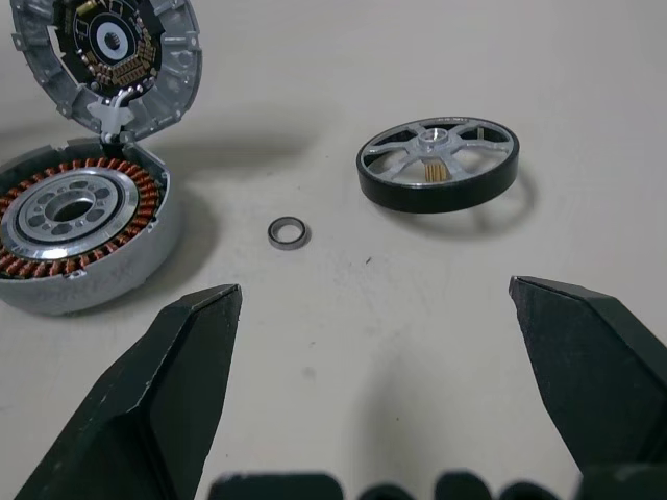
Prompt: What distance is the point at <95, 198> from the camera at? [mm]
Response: 192

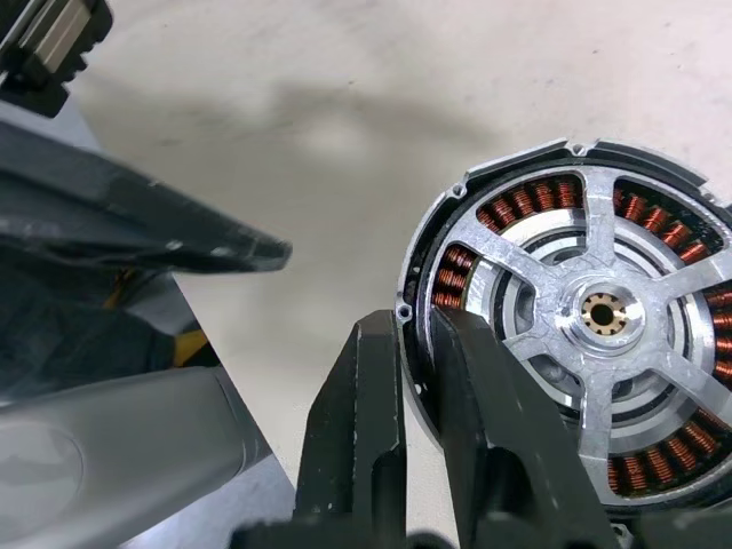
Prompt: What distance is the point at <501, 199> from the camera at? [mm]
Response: 101

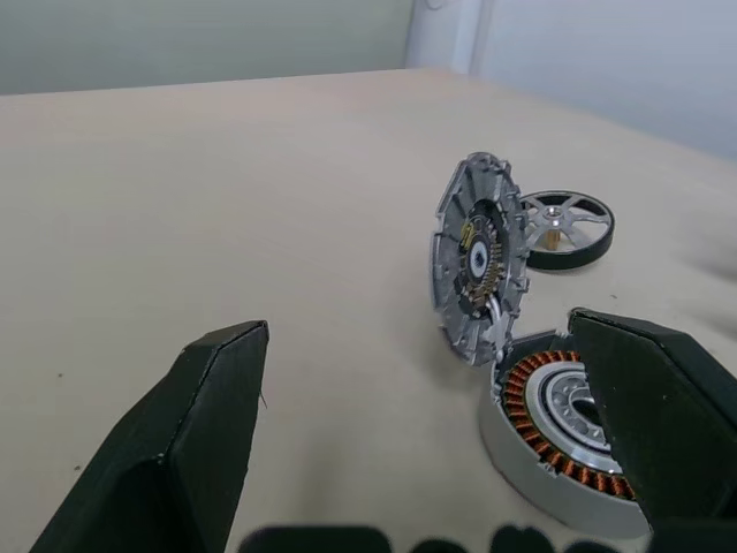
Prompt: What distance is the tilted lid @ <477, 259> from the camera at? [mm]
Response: 181

